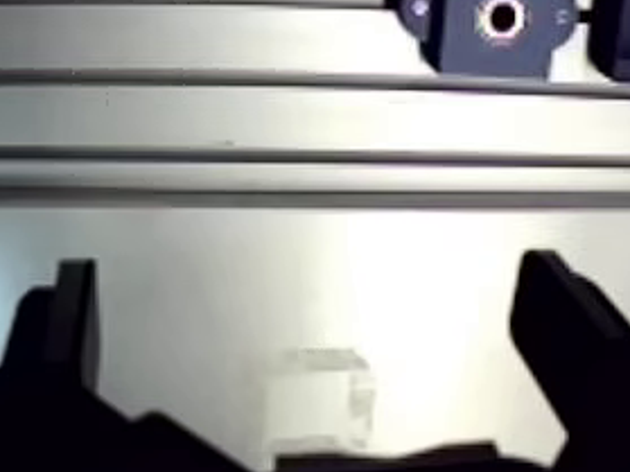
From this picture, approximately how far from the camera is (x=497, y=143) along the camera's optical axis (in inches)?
22.19

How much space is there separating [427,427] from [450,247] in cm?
15.5

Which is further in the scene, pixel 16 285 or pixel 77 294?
pixel 16 285

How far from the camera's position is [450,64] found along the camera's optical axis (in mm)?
506

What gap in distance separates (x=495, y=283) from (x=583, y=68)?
0.527 feet

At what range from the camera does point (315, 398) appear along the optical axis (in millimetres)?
621

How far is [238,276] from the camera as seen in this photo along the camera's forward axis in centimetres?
56.5

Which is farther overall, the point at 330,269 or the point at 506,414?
the point at 506,414

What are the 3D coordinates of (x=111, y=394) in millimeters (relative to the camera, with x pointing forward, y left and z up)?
(594, 141, -113)

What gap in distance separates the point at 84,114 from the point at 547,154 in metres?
0.307

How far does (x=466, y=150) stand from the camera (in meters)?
0.563

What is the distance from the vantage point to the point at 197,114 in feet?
1.710

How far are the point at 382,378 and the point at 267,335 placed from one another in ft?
0.312

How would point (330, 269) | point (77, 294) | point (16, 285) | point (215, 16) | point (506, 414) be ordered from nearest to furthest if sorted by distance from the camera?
point (77, 294) → point (215, 16) → point (16, 285) → point (330, 269) → point (506, 414)

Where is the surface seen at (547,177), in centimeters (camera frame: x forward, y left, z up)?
(58.3, -16.1, 3.8)

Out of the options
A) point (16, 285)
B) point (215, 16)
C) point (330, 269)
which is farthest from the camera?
point (330, 269)

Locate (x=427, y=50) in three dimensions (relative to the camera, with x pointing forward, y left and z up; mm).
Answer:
(514, -70, 110)

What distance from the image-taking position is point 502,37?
0.504m

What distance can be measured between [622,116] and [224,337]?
31.2 cm

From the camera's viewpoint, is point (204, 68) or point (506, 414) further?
point (506, 414)

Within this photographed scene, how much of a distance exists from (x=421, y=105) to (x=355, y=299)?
13.8cm

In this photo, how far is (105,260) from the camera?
0.542 meters

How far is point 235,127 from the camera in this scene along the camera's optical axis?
1.737 feet
